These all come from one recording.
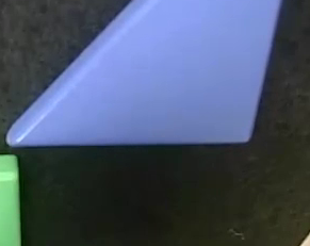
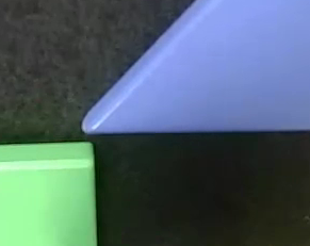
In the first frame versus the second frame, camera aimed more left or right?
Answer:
right
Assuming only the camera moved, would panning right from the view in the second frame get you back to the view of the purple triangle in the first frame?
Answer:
yes
